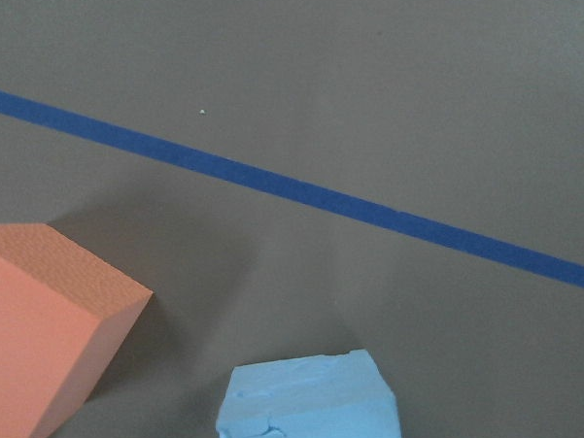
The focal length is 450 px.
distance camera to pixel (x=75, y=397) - 180 mm
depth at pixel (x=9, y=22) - 207 mm
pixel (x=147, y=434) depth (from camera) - 208 mm
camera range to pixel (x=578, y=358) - 211 mm
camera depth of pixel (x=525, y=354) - 211 mm
